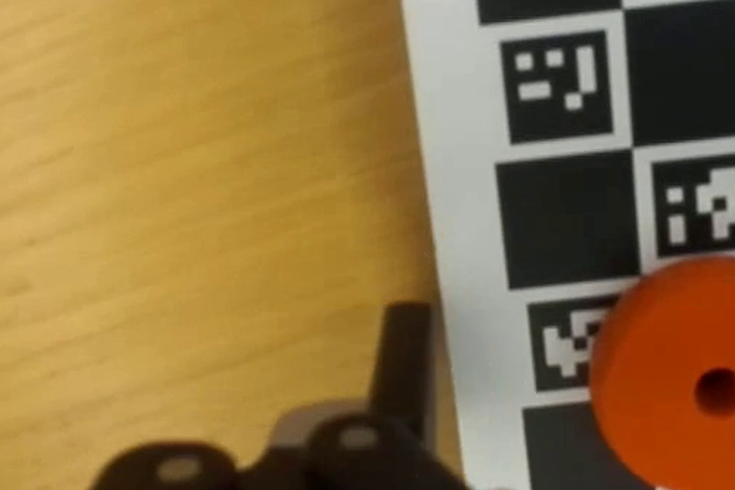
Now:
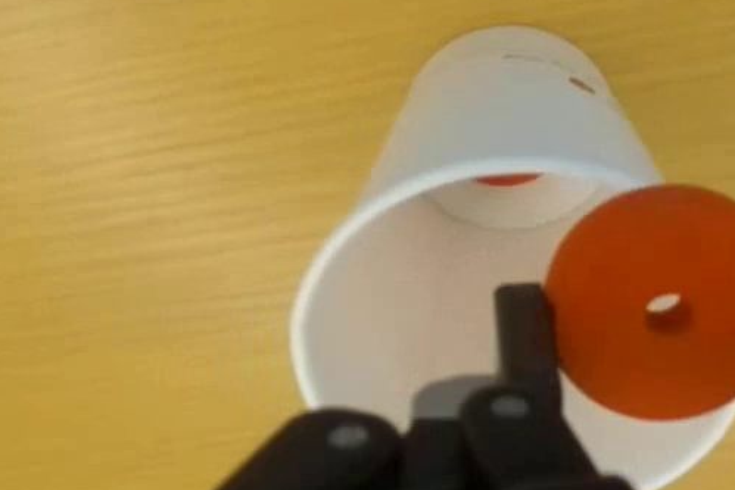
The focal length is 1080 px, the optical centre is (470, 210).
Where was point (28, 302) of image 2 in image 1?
out of view
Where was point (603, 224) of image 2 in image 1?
moved
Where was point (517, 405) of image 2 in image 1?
on the gripper
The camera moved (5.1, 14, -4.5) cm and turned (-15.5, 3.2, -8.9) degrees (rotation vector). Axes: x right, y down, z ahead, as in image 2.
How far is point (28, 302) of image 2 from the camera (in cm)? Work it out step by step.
In image 1: out of view, so can't triangulate
Depth ≈ 33.3 cm
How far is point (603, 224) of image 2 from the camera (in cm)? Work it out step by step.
In image 1: it moved, so can't triangulate
Depth ≈ 15.9 cm
